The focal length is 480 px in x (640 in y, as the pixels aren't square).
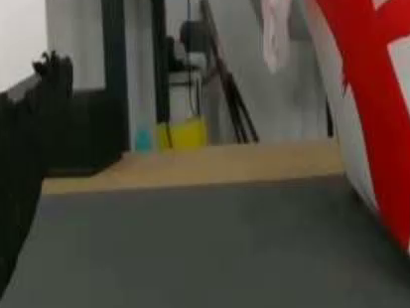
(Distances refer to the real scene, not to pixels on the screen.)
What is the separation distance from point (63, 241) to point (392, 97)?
336mm

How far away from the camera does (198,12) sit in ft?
9.796

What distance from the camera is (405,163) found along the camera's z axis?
1.006ft

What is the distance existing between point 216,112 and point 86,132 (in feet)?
7.462

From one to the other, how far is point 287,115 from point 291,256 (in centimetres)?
267.0

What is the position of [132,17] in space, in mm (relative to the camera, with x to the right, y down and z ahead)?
(-182, -260, 1212)

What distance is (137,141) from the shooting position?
1.114m

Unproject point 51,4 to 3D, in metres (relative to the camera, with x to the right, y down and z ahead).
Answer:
(-0.287, -0.212, 0.907)

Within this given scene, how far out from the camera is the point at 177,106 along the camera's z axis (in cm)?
191.6

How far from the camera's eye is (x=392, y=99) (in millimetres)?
307

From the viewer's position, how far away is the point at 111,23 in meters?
0.976

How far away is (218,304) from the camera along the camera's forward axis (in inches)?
13.38

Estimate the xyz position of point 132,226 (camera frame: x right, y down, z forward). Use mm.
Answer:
(-74, 54, 514)

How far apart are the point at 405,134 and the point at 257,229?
185mm

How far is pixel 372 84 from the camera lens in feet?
1.057

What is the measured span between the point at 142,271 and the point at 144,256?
0.031 metres

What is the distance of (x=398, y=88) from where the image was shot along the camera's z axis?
30.2 cm

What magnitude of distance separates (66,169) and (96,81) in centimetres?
40.2
